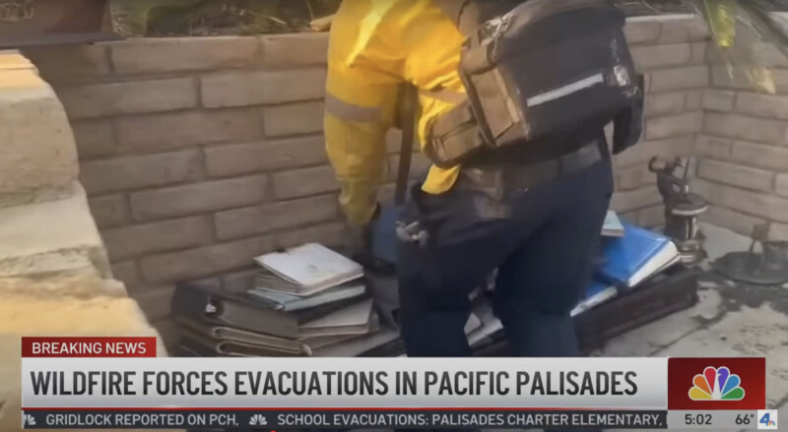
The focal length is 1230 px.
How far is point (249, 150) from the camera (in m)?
2.987
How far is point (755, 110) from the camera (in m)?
3.089
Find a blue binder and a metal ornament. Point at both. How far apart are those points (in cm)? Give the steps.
Blue binder: at (636, 256), depth ≈ 343.2 cm
Metal ornament: at (681, 209), depth ≈ 325.0 cm
Difference across the image ≈ 15.4 cm
Depth difference = 343.2 − 325.0 = 18.2 cm
Distance = √(difference across the image² + depth difference²) = √(15.4² + 18.2²) = 23.8 cm
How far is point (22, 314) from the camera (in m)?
2.696
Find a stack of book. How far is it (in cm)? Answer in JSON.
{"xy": [283, 310], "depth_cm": 301.7}
